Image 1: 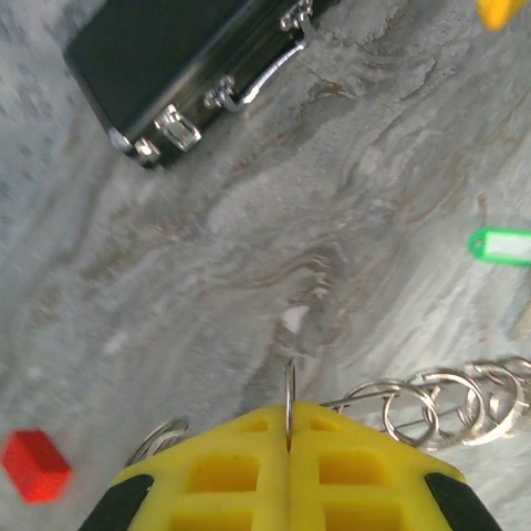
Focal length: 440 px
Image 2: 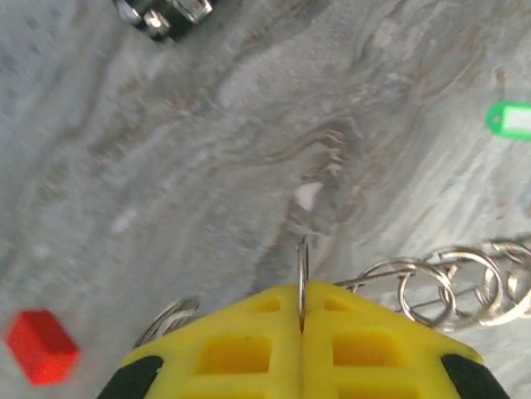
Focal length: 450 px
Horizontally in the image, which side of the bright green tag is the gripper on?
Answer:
left
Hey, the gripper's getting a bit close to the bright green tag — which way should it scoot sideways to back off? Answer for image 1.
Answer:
left
